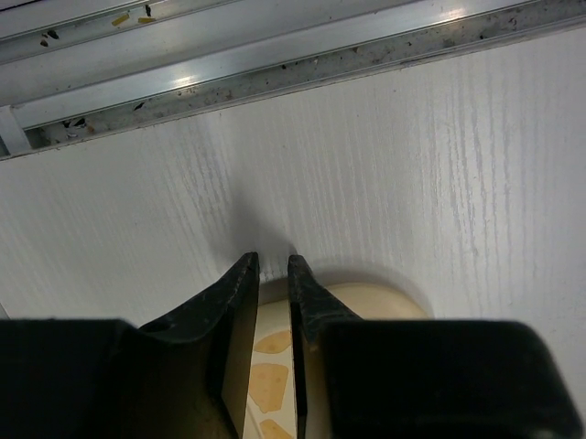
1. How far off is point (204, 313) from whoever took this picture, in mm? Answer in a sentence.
The distance between the lens and point (204, 313) is 85 millimetres.
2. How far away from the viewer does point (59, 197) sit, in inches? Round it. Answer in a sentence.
The z-distance from the camera to point (59, 197) is 6 inches.
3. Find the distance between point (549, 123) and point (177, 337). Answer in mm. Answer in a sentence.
The estimated distance from point (177, 337) to point (549, 123) is 144 millimetres.
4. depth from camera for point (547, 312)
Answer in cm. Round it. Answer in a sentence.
Point (547, 312) lies at roughly 16 centimetres from the camera.
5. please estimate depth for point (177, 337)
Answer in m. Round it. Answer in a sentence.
Relative to the camera, point (177, 337) sits at a depth of 0.07 metres.
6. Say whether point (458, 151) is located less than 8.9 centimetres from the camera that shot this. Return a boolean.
False
